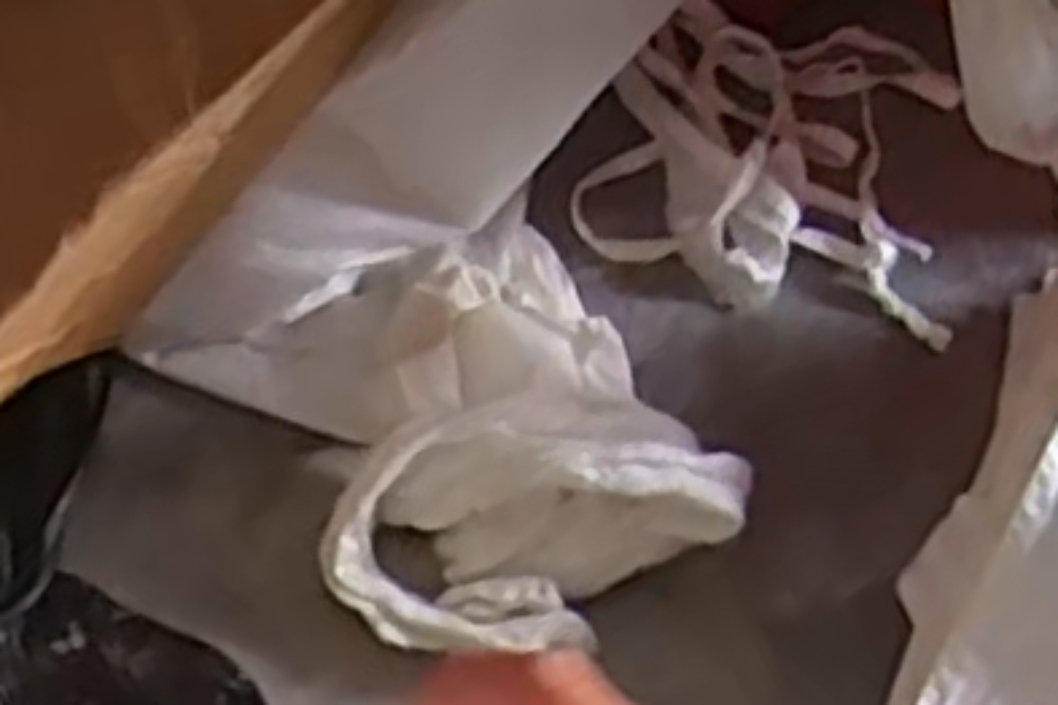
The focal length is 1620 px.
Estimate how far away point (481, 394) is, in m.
0.647
